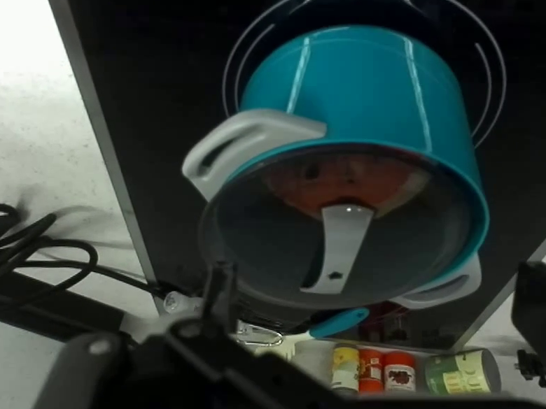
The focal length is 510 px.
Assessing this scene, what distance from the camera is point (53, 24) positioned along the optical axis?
0.844 feet

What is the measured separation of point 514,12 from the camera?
22.0cm

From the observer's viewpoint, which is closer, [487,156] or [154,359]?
[154,359]

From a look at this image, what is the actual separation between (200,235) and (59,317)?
1.112ft

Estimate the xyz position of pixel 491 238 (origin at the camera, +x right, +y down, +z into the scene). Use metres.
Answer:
(0.150, 0.023, 0.351)

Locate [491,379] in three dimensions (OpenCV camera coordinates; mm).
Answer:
(211, 170, 492)

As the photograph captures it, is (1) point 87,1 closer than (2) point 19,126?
Yes

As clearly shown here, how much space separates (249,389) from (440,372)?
1.576ft

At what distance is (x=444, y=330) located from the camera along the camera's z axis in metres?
0.481

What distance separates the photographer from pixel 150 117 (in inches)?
11.57

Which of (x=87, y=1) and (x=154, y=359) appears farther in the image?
(x=87, y=1)

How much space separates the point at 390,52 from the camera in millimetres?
211

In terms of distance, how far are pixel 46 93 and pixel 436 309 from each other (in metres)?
0.349

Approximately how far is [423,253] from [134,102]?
17.4cm

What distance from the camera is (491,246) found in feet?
1.183

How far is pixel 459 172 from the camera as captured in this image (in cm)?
18.4

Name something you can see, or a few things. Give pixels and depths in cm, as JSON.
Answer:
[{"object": "grey strap handle", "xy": [346, 243], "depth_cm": 20.2}, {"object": "blue handle", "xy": [338, 322], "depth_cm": 46.7}]

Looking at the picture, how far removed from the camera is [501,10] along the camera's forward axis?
0.723ft
